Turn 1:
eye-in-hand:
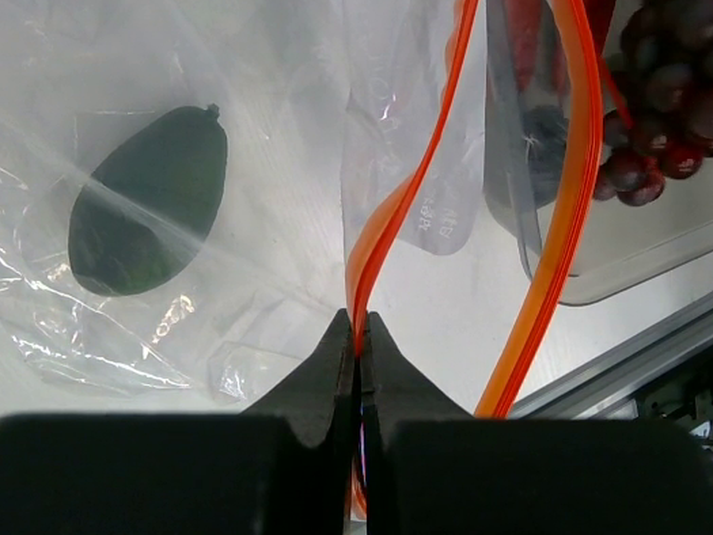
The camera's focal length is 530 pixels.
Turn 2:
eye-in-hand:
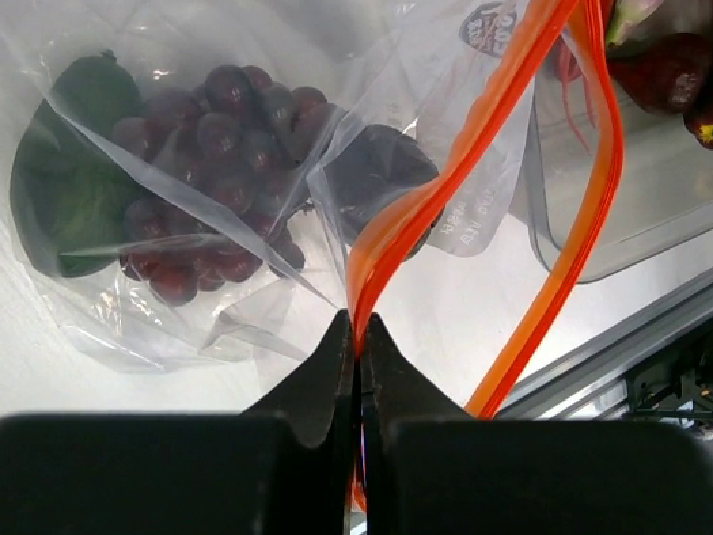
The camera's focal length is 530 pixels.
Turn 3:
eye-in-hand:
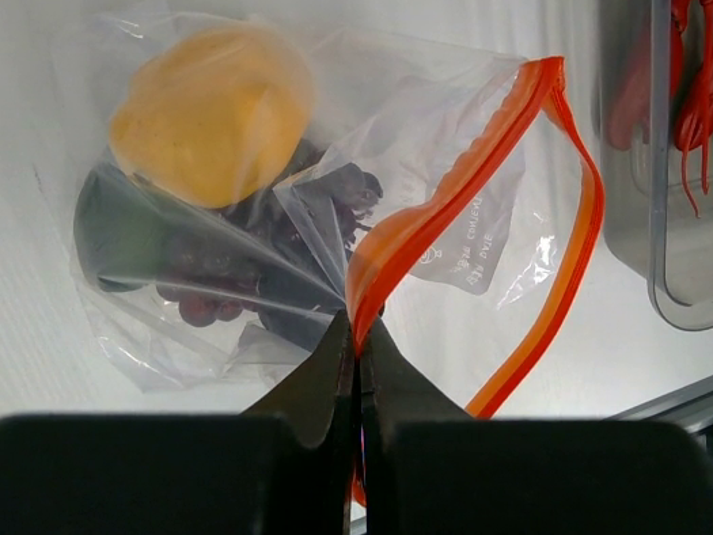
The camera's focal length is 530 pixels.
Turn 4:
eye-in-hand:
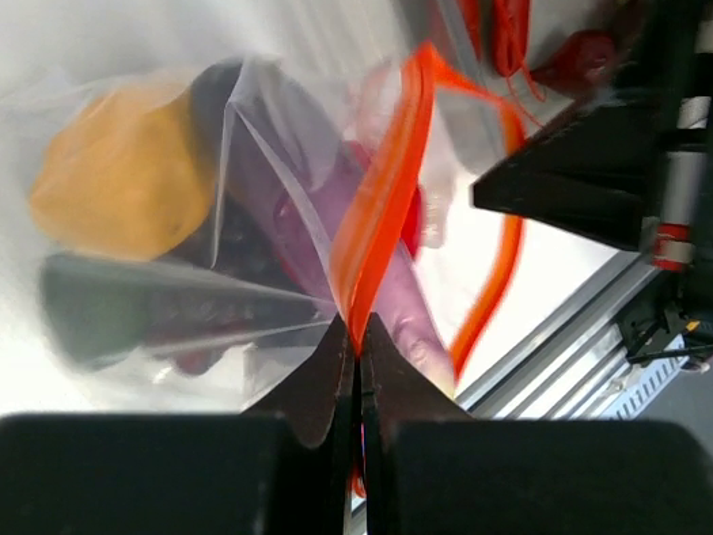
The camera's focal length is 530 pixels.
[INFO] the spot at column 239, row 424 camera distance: 3.4cm
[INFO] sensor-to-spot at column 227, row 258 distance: 33.7cm
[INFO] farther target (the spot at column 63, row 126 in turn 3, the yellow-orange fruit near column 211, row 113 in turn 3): The spot at column 63, row 126 in turn 3
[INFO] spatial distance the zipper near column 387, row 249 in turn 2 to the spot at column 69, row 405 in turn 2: 25.5cm
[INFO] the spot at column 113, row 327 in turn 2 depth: 29.8cm
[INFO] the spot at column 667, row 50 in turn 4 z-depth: 16.3cm
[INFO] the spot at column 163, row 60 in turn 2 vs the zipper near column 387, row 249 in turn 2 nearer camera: The zipper near column 387, row 249 in turn 2
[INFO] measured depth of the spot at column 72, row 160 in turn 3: 30.0cm
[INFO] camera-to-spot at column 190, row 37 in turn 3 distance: 28.2cm
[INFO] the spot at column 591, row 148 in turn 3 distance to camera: 36.7cm
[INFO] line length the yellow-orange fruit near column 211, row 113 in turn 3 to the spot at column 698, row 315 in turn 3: 30.8cm
